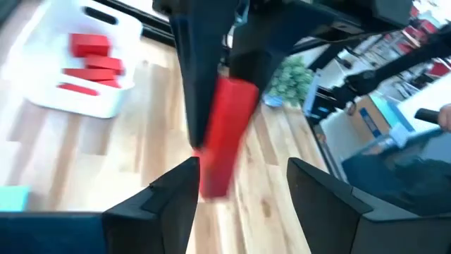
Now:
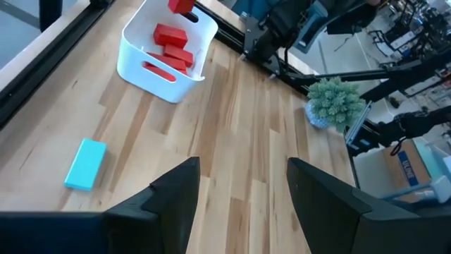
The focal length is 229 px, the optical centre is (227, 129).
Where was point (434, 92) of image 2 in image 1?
[378, 47]
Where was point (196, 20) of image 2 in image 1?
[114, 22]
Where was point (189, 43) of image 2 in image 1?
[114, 48]
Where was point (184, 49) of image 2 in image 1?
[110, 56]
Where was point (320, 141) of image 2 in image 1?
[279, 119]
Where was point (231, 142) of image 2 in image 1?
[184, 144]
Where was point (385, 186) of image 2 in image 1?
[354, 143]
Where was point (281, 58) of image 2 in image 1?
[223, 44]
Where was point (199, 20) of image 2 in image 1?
[118, 20]
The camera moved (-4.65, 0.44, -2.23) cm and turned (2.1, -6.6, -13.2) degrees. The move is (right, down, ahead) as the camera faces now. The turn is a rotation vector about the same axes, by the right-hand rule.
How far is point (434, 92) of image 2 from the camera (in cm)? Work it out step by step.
Match in image 1: (378, 47)
Lens distortion: small
Corrected for the turn = (378, 47) rotated by (-2.1, 6.6, 13.2) degrees = (433, 92)
Parallax in x = 433 - 434 = -1 px, too small to triangulate
Depth by eye ~ 484.0 cm
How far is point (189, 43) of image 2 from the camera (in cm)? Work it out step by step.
Match in image 1: (114, 48)
Lens distortion: small
Corrected for the turn = (114, 48) rotated by (-2.1, 6.6, 13.2) degrees = (165, 41)
Parallax in x = 165 - 189 = -24 px
Pixels from centre = 165 - 227 = -62 px
Depth = (focal length * move right - pixels from centre * move ahead) / parallax = (229 * (-4.65) - (-62) * (-2.23)) / (-24) = (-1064.85 - 138.26) / (-24) = -1203.11 / (-24) = 50.1 cm
